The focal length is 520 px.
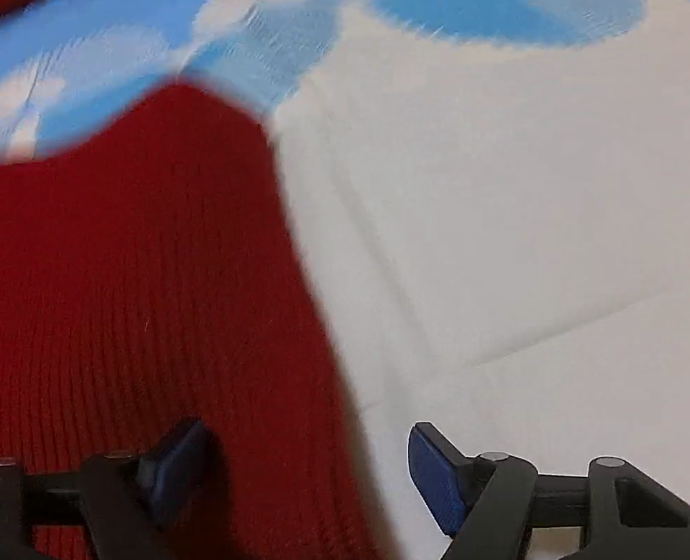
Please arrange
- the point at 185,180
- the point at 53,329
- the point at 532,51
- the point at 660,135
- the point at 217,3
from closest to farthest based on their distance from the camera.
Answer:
the point at 53,329 < the point at 185,180 < the point at 660,135 < the point at 532,51 < the point at 217,3

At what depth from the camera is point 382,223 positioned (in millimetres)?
232

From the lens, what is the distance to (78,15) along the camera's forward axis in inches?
20.81

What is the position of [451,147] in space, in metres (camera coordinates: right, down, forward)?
(0.055, -0.068, 0.259)

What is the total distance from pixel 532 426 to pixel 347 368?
0.070 meters

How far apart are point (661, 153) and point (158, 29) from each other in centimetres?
42.5

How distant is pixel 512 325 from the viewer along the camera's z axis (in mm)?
192

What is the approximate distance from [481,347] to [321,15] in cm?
31.2

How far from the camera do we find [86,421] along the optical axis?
5.41 inches

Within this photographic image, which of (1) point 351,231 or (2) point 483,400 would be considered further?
(1) point 351,231

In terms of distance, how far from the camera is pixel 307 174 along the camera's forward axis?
0.260 meters

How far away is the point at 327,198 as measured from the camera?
247 mm

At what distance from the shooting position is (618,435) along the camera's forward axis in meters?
0.158

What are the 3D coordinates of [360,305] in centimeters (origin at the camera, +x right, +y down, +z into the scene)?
(0.6, 1.0, 20.7)

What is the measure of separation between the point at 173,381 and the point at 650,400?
0.535 ft

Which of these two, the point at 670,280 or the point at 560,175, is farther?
the point at 560,175

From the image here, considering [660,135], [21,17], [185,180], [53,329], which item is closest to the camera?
[53,329]

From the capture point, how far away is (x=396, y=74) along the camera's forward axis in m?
0.309

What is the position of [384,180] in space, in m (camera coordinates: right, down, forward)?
(0.019, -0.048, 0.250)

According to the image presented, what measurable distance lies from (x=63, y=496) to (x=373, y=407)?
0.118m

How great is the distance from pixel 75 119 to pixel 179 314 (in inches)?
11.16

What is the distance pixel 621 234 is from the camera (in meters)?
0.211

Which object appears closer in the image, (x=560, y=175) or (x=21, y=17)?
(x=560, y=175)
